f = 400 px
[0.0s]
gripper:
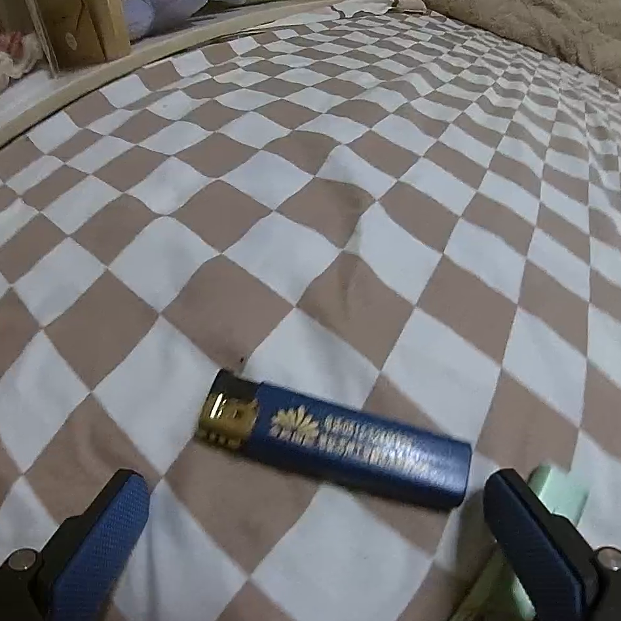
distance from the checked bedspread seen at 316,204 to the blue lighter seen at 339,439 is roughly 11.7 cm
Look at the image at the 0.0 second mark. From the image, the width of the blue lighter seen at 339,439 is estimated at 2.2 cm.
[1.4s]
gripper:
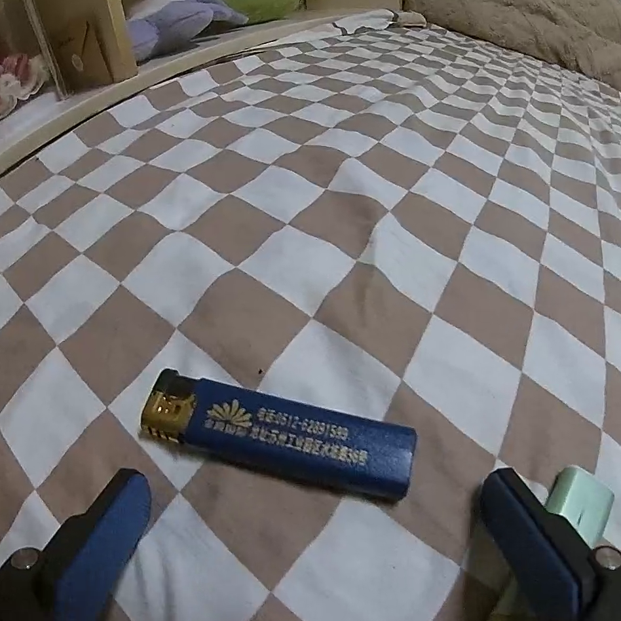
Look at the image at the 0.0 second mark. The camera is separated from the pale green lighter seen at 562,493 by 10.5 cm.
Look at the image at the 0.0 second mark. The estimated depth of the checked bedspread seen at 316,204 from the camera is 17.9 cm.
